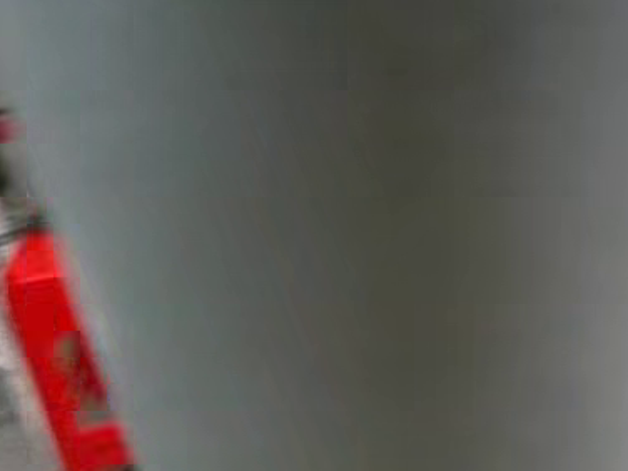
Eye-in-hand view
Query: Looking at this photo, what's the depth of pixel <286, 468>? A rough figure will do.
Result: Around 5 centimetres.
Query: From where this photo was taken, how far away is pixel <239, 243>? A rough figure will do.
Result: Pixel <239, 243> sits about 4 centimetres away.
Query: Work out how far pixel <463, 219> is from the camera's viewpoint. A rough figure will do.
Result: Maybe 4 centimetres.
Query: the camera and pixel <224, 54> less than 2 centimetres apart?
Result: no
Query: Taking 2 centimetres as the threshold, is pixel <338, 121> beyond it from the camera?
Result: yes
